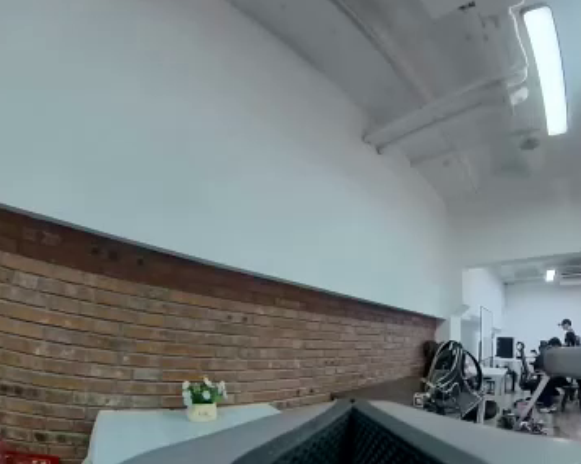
Q1. Which one is more in the foreground, the surface at (x=471, y=342) or the surface at (x=142, y=318)?
A1. the surface at (x=142, y=318)

Q2. Camera-wise, the surface at (x=420, y=72) or the surface at (x=432, y=223), which is closer?
A2. the surface at (x=420, y=72)

Q3. Please estimate how far the surface at (x=432, y=223) lies from the surface at (x=471, y=342). A rough figure will do. Say it as you would aloud.
A3. one hundred eighty-seven centimetres

Q4. What's the range from the camera to the surface at (x=288, y=88)? A rough figure will do. Say it as you would aloud.
A4. one hundred fifty-eight centimetres

Q5. does the surface at (x=365, y=315) exceed 400 centimetres in distance from the camera
True or false?
A5. false

Q6. camera to the surface at (x=274, y=74) distance pls
A rough figure will do. Say it as you would aloud.
A6. one hundred fifty-three centimetres

